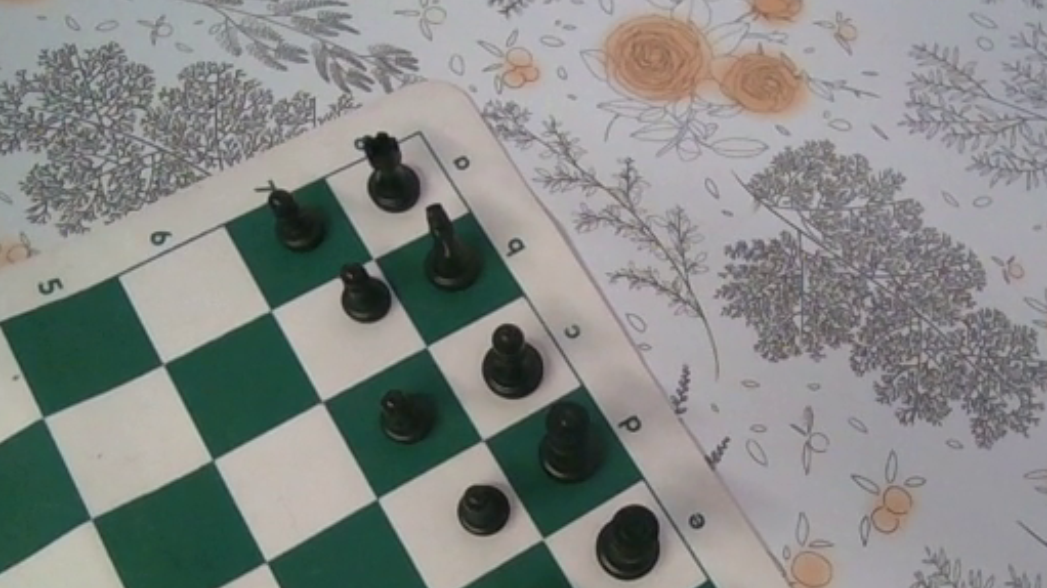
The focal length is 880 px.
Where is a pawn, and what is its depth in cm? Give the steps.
Location: (296, 220)
Opposite edges: (268, 197), (317, 246)
Size in pixels = sqrt((317 - 268)**2 + (246 - 197)**2) = 69 px
Real size ~ 2.3 cm
Distance from the camera = focal length * real size / size in pixels = 880 * 2.3 / 69 = 29.3 cm
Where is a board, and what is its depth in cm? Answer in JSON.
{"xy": [109, 515], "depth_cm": 26.3}
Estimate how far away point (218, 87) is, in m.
0.313
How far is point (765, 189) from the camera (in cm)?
31.7
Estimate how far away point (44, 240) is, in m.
0.291
